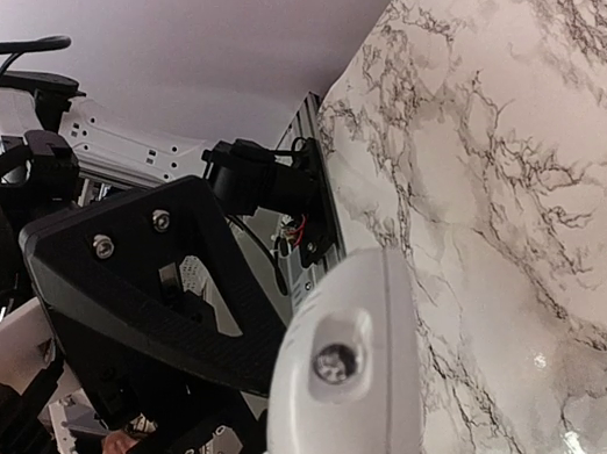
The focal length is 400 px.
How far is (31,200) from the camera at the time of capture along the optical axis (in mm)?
207

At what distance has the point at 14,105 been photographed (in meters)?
0.32

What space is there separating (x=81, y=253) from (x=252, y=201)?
0.38 m

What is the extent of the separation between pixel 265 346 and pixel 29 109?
0.39m

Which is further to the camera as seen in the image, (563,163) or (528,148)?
(528,148)

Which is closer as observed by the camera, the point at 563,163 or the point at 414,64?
the point at 563,163

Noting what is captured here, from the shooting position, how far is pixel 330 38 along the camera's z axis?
57.6 cm

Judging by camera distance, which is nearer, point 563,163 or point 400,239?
point 563,163

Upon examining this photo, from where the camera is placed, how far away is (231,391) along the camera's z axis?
18.2 centimetres

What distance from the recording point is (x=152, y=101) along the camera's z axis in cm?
64.0

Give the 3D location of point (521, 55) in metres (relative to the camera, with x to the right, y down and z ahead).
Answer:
(0.169, -0.133, 0.260)

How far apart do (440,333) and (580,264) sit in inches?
4.72

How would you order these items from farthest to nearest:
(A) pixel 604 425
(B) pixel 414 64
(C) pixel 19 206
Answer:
(B) pixel 414 64, (C) pixel 19 206, (A) pixel 604 425

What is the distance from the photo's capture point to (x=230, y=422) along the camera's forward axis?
6.62 inches

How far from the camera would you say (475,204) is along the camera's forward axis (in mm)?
279

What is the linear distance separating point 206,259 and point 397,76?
37.6 centimetres

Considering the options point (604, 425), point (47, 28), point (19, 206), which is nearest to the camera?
point (604, 425)

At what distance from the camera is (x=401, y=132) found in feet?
1.27

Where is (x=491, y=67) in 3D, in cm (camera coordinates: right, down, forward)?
(15.4, -13.1, 28.8)

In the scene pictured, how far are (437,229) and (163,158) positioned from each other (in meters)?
0.31

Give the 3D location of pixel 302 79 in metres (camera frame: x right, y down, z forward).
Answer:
(-0.002, -0.244, 0.634)

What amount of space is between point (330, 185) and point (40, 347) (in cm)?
40.7

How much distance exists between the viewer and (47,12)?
0.48 m
